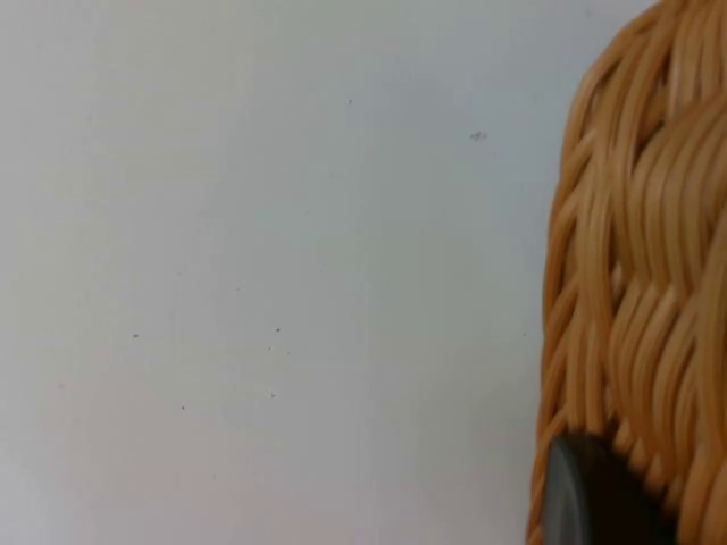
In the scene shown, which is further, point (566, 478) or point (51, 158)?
point (51, 158)

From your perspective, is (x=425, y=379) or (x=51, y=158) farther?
(x=425, y=379)

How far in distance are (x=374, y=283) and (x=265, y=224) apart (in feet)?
0.14

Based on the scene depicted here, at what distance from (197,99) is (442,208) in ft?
0.29

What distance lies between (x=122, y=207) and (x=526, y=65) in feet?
0.47

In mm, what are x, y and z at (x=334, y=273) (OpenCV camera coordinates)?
(-11, -4, 227)

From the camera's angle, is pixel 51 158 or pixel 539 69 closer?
pixel 51 158

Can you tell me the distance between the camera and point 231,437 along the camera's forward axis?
0.723ft

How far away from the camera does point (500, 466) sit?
260 millimetres

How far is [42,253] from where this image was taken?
0.19 m

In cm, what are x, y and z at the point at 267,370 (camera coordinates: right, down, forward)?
(-3.2, 2.7, 22.2)

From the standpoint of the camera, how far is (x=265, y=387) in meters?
0.22

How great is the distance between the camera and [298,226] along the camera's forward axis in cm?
22.1

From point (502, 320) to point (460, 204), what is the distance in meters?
0.05

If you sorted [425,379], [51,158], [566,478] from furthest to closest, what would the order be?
[425,379], [51,158], [566,478]

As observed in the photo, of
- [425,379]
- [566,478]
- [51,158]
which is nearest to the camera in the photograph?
[566,478]

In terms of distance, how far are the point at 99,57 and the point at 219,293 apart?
7.4cm

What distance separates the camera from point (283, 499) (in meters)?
0.23

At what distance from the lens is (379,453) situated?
24.1cm

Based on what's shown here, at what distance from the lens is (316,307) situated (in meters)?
0.23

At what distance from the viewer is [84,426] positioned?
0.667 feet

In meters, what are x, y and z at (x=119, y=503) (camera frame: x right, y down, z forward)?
(-0.074, 0.065, 0.210)

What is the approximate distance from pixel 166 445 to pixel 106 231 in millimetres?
67
